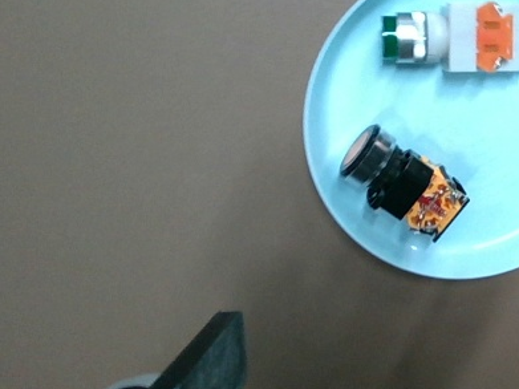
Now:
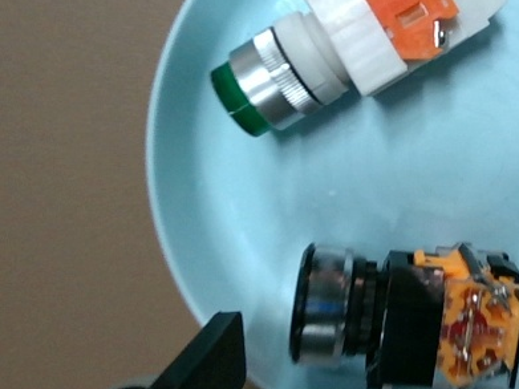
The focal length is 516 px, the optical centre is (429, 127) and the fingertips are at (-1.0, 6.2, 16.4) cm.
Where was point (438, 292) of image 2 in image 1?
[427, 179]
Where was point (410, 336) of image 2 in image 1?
[404, 192]
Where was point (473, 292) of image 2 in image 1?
[442, 188]
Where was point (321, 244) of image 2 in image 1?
[381, 128]
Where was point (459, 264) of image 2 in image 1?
[439, 173]
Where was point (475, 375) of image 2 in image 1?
[421, 226]
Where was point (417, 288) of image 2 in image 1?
[419, 173]
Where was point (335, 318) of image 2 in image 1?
[376, 166]
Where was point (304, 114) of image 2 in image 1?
[413, 61]
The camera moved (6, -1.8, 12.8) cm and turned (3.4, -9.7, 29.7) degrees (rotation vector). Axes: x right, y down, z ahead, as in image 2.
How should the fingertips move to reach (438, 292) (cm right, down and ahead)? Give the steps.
In image 1: (427, 179)
Lens distortion: small
Corrected for the turn = (427, 179) rotated by (-3.4, 9.7, -29.7) degrees = (546, 181)
Parallax in y = 181 - 292 = -111 px
Pixels from centre = 181 - 127 = 54 px
Depth = (focal length * move down - pixels from centre * move ahead) / parallax = (516 * (-1.8) - 54 * 12.8) / (-111) = (-928.8 - 691.2) / (-111) = -1620 / (-111) = 14.6 cm
Right of the camera = (x - centre x) * depth / focal length = (438 - 429) * 14.6 / 516 = 0.3 cm
Down from the camera = (y - centre y) * depth / focal length = (292 - 127) * 14.6 / 516 = 4.7 cm
From the fingertips = (right, down, depth) - fingertips = (0.3, 4.7, 14.6) - (-1.0, 6.2, 16.4) = (1.3, -1.5, -1.8) cm
Would closing now pinch that exact spot? maybe
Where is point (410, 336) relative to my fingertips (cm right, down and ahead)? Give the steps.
In image 1: (404, 192)
Lens distortion: small
Corrected for the turn = (404, 192) rotated by (-3.4, 9.7, -29.7) degrees = (532, 204)
Parallax in y = 204 - 336 = -132 px
Pixels from centre = 204 - 127 = 77 px
Depth = (focal length * move down - pixels from centre * move ahead) / parallax = (516 * (-1.8) - 77 * 12.8) / (-132) = (-928.8 - 985.6) / (-132) = -1914.4 / (-132) = 14.5 cm
Right of the camera = (x - centre x) * depth / focal length = (410 - 429) * 14.5 / 516 = -0.5 cm
Down from the camera = (y - centre y) * depth / focal length = (336 - 127) * 14.5 / 516 = 5.9 cm
From the fingertips = (right, down, depth) - fingertips = (-0.5, 5.9, 14.5) - (-1.0, 6.2, 16.4) = (0.5, -0.3, -1.9) cm
Would closing now pinch that exact spot? yes
